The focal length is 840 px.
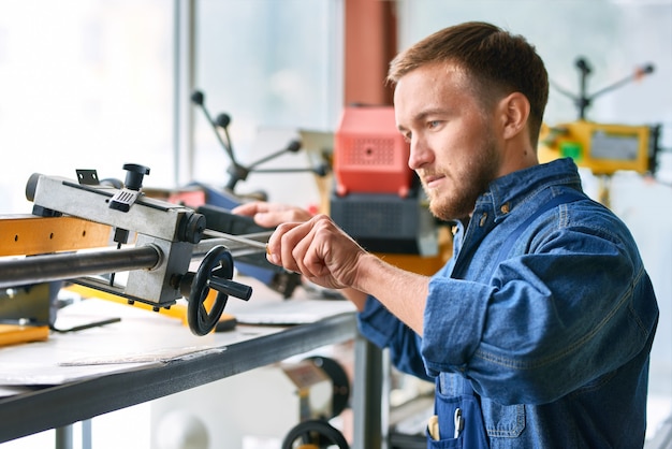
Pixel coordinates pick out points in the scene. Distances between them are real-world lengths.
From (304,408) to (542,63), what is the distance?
104 cm

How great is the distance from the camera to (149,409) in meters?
1.80

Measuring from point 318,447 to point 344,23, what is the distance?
3.56 m

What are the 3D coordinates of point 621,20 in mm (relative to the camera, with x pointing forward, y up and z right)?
(4824, 1172, 1641)

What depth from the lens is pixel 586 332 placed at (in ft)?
3.53

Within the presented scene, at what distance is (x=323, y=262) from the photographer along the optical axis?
1.20 m

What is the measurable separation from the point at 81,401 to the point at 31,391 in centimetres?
7

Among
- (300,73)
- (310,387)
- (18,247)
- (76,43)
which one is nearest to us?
(18,247)

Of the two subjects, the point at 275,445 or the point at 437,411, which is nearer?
the point at 437,411

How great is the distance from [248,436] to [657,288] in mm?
1224

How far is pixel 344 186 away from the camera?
2.32 metres

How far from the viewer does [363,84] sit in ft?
16.4

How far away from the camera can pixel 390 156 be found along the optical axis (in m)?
2.26

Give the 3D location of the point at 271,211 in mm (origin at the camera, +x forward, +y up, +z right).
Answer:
(1746, 28, -135)

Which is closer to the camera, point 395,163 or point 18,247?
point 18,247

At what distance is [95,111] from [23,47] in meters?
0.40

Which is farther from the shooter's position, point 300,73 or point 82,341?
point 300,73

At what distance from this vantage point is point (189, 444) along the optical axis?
79.7 inches

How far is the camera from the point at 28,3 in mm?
2701

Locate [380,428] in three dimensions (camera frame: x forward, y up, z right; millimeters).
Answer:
(2061, -500, 110)

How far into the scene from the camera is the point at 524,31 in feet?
16.8

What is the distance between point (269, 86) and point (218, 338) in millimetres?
3123

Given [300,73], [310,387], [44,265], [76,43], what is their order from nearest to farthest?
[44,265]
[310,387]
[76,43]
[300,73]
